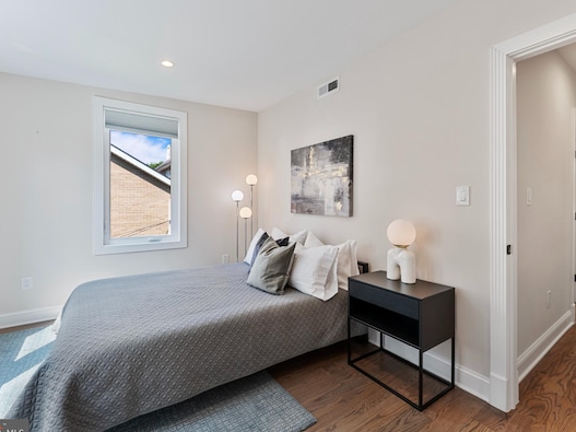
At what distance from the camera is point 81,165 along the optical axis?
3394mm

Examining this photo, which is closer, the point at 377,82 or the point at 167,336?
the point at 167,336

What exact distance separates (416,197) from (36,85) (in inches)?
153

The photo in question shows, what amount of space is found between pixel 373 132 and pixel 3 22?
114 inches

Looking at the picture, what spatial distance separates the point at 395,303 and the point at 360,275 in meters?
0.47

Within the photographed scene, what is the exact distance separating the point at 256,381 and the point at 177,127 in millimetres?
3137

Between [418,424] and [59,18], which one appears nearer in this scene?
[418,424]

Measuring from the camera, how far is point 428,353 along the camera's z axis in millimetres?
2162

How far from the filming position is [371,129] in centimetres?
256

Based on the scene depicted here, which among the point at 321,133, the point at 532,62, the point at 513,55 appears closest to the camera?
the point at 513,55

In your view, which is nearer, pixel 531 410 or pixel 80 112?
pixel 531 410

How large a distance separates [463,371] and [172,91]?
3893 millimetres

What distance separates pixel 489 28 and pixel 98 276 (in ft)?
13.8

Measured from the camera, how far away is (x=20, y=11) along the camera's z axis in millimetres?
2119

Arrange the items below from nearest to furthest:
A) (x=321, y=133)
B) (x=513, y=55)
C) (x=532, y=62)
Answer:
(x=513, y=55) < (x=532, y=62) < (x=321, y=133)

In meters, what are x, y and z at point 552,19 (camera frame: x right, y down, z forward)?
(1.40, -1.04, 1.49)

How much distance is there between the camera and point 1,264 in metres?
3.14

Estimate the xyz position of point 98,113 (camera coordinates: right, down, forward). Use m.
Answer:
(-2.10, -1.15, 3.44)

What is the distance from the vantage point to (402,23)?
2144 millimetres

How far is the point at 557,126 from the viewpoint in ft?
8.21

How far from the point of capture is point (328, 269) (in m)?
2.44

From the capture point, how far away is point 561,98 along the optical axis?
2.54m

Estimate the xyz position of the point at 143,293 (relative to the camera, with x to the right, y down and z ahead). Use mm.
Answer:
(-1107, 597, 2387)
